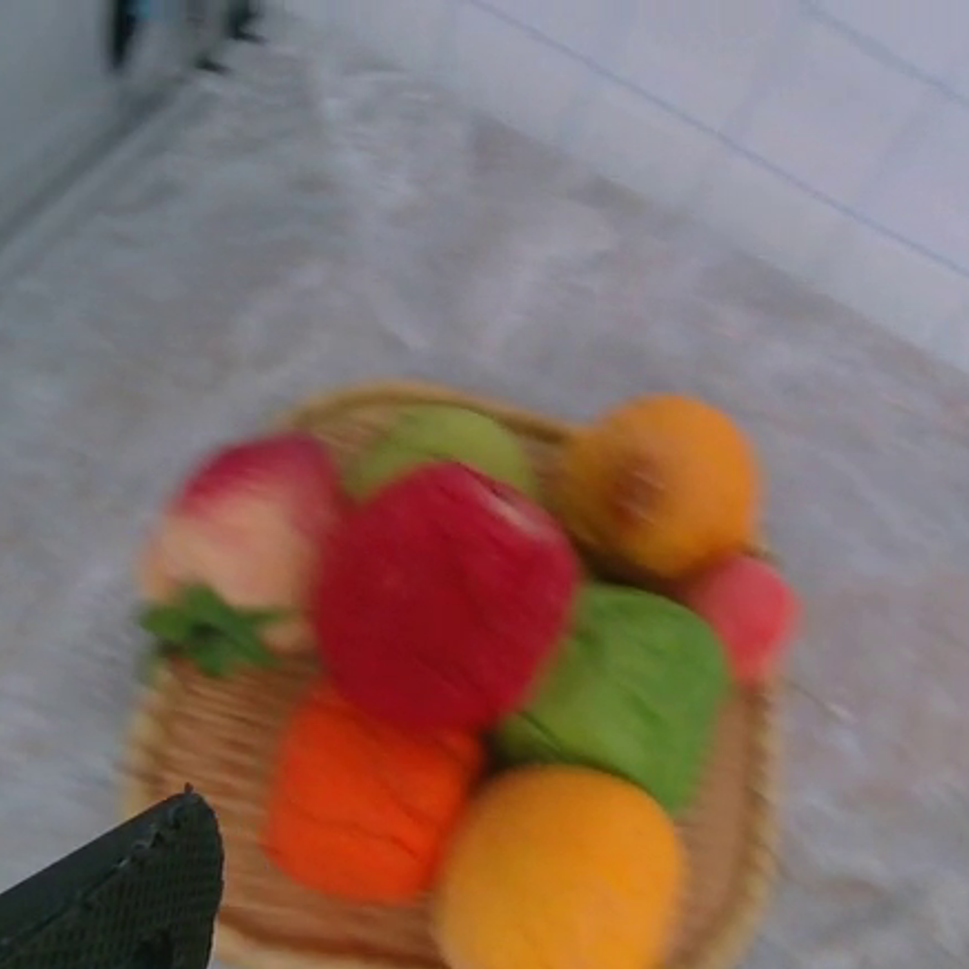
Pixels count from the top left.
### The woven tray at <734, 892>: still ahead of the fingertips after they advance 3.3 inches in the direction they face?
Yes.

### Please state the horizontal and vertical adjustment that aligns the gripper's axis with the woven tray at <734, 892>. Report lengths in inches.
Right: 1.5 inches, down: 6.0 inches.

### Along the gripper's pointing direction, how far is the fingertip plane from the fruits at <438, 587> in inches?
Around 3.8 inches.

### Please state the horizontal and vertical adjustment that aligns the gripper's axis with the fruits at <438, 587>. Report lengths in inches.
Left: 1.6 inches, down: 1.0 inches.

